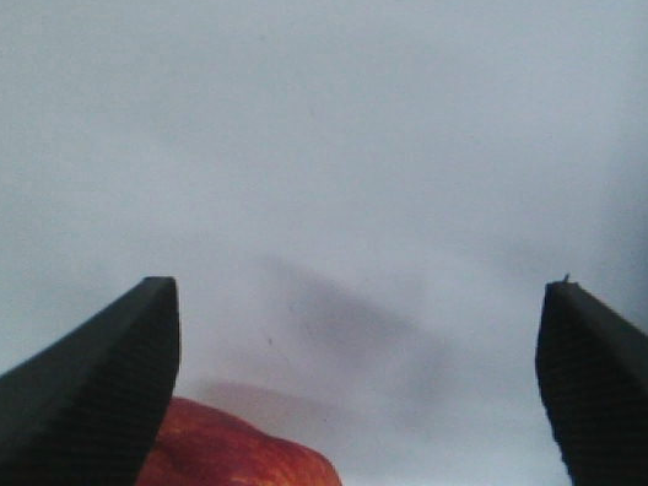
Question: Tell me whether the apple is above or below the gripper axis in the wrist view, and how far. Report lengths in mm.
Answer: 61 mm down

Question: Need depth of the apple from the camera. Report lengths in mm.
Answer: ~169 mm

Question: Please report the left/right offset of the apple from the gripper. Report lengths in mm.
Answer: 44 mm to the left

